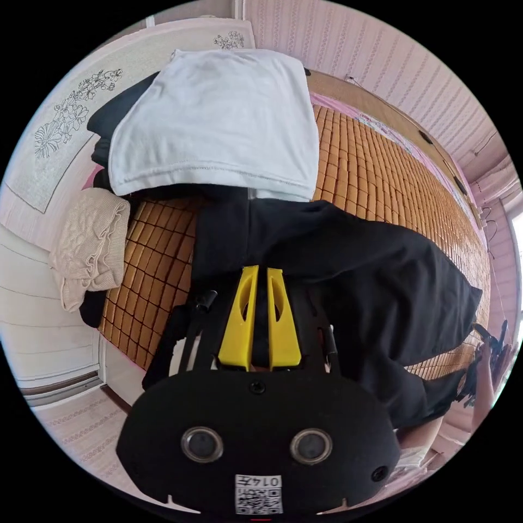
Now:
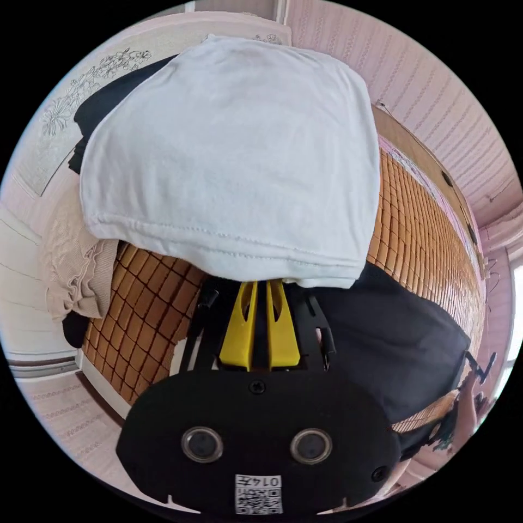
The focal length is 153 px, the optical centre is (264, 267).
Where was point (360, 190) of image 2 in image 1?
[298, 135]
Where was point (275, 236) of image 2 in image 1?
[232, 159]
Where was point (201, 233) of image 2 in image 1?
[191, 162]
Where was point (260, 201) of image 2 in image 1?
[220, 143]
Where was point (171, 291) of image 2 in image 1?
[175, 248]
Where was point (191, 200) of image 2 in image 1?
[185, 148]
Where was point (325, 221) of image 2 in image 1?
[267, 152]
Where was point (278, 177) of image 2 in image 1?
[229, 132]
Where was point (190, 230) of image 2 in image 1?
[186, 162]
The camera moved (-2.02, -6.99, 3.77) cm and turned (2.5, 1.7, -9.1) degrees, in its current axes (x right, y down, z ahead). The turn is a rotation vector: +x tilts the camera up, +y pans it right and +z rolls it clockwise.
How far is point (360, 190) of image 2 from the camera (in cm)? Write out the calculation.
In image 1: (298, 135)
Lens distortion: too large to triangulate
Depth by eye ≈ 9.7 cm
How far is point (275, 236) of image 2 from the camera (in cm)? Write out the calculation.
In image 1: (232, 159)
Lens distortion: too large to triangulate
Depth by eye ≈ 6.7 cm
